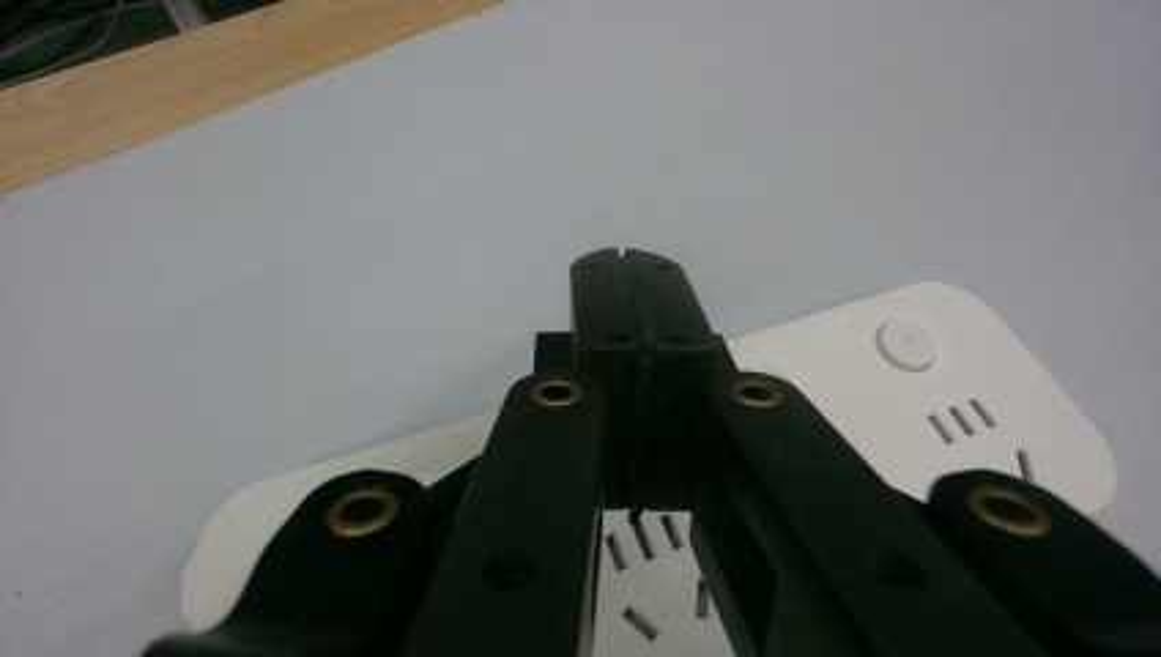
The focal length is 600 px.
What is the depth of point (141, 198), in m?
0.22
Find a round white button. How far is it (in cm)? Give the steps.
Location: (904, 340)
Edge pixels: (877, 346), (935, 346)
Size in the image = 935 − 877 = 58 px
Real size ≈ 1.6 cm
Depth = focal length × real size ÷ size in the image = 600 × 1.6 ÷ 58 = 16.6 cm
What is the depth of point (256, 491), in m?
0.13
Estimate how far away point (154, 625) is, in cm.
14.0
